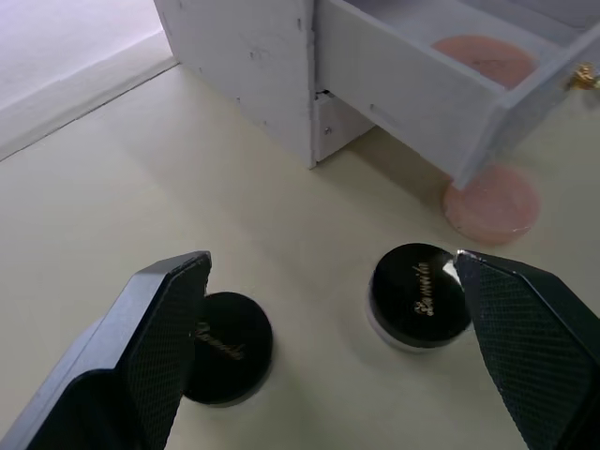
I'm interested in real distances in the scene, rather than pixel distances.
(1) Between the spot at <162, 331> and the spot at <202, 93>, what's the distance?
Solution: I get 28.2 cm.
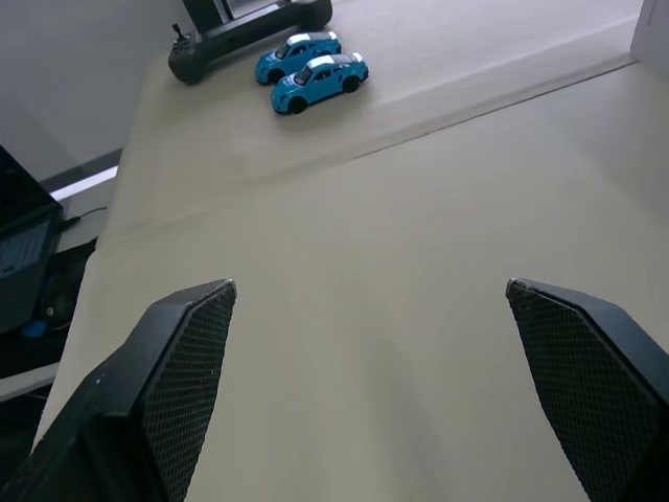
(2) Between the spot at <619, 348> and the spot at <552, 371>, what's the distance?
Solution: I get 1.9 cm.
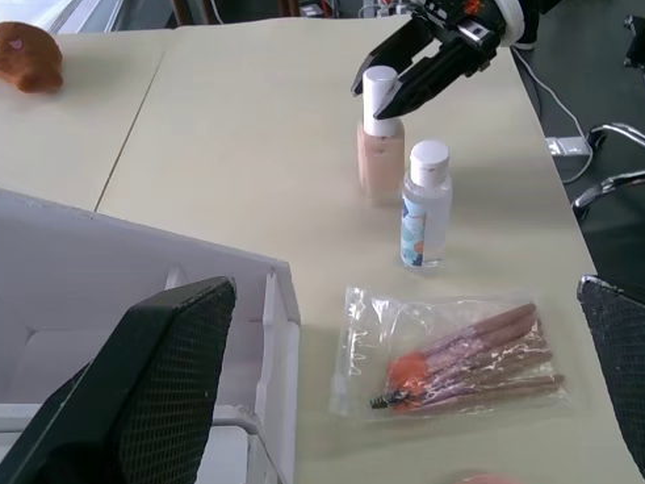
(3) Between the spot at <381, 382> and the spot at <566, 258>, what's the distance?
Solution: I get 16.4 cm.
